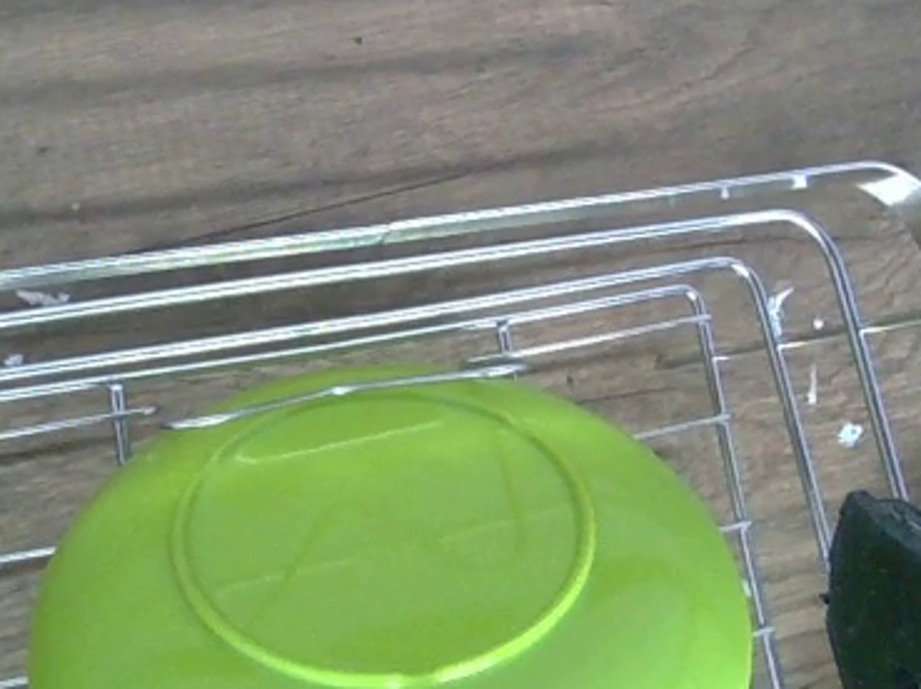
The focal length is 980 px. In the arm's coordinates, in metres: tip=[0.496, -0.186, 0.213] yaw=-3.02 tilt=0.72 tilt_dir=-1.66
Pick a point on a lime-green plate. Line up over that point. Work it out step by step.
Lime-green plate: at (423, 590)
Going straight down, the gripper lands at: (277, 513)
Gap right in the picture ≈ 0.026 m
Gap up in the picture ≈ -0.014 m
Picture right, in the arm's axes = (cos(yaw), sin(yaw)) = (cos(-3.02), sin(-3.02)) = (-0.993, -0.121)
Picture up, in the arm's axes = (-sin(yaw), cos(yaw)) = (0.121, -0.993)
Move = gap right × picture right + gap up × picture up = 0.026 × (-0.993, -0.121) + (-0.014) × (0.121, -0.993) = (-0.028, 0.011) m
Target = tip + move = (0.496, -0.186) + (-0.028, 0.011) = (0.468, -0.175) m
Length of the move = √((-0.028)² + 0.011²) = 0.030 m
Lined up to begin with (within 0.02 m)? 0.030 ≥ 0.02, so no
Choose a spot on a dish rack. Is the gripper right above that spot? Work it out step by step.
Dish rack: at (712, 315)
Going straight down, the gripper lands at: (277, 513)
Gap right in the picture ≈ 0.149 m
Gap up in the picture ≈ 0.055 m
Picture right, in the arm's axes = (cos(yaw), sin(yaw)) = (cos(-3.02), sin(-3.02)) = (-0.993, -0.121)
Picture up, in the arm's axes = (-sin(yaw), cos(yaw)) = (0.121, -0.993)
Move = gap right × picture right + gap up × picture up = 0.149 × (-0.993, -0.121) + 0.055 × (0.121, -0.993) = (-0.141, -0.073) m
Target = tip + move = (0.496, -0.186) + (-0.141, -0.073) = (0.355, -0.259) m
Length of the move = √((-0.141)² + (-0.073)²) = 0.159 m
Lined up (within 0.02 m)? 0.159 ≥ 0.02, so no
